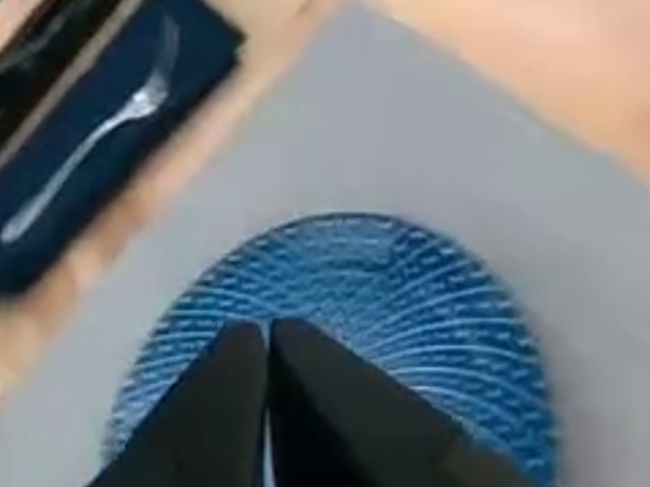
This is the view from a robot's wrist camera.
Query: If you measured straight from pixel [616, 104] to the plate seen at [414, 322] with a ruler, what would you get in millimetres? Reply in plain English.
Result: ~117 mm
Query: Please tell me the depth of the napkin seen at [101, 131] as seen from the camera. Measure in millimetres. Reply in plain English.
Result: 563 mm, roughly.
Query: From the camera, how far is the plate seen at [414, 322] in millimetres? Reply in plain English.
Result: That's 373 mm.
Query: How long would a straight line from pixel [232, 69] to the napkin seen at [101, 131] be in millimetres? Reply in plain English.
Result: I'd say 103 mm.
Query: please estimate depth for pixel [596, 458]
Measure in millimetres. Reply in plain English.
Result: About 319 mm from the camera.
